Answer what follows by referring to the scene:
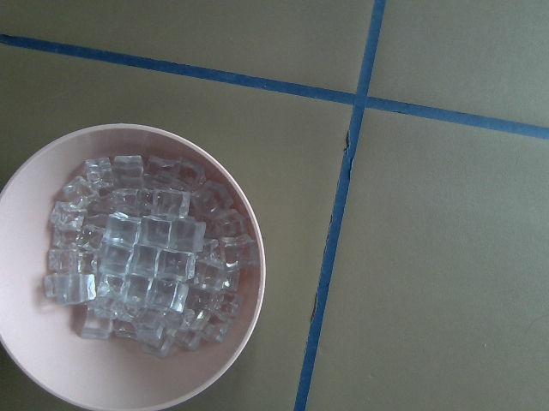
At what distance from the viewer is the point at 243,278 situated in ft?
1.029

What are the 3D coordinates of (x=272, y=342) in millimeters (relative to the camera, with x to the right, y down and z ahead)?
(-3, 129, 368)

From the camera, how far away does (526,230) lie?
0.355m

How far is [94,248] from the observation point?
1.065 ft

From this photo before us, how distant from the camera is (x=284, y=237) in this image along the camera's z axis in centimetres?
36.7

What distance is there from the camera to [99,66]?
14.74 inches

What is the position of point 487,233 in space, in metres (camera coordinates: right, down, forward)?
(0.191, 0.026, 0.356)

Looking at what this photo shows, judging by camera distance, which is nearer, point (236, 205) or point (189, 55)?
point (236, 205)

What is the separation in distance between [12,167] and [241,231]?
0.242 metres

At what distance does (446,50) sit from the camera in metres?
0.356

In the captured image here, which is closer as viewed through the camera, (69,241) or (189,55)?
(69,241)

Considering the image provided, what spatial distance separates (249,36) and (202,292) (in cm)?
23.4

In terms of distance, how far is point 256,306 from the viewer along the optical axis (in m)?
0.276

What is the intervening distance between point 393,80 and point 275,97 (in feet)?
0.352

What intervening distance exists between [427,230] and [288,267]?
5.13 inches

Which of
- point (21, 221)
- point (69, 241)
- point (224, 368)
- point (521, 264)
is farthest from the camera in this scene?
point (521, 264)

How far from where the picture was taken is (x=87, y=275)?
32.3cm

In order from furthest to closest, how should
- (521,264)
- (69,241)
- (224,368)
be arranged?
(521,264) → (69,241) → (224,368)

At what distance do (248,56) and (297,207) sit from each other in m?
0.147

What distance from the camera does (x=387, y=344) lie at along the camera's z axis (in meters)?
0.362

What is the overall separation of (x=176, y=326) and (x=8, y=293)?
0.417ft

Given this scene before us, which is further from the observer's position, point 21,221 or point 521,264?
point 521,264

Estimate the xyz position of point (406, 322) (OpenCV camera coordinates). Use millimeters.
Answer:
(119, 108, 361)
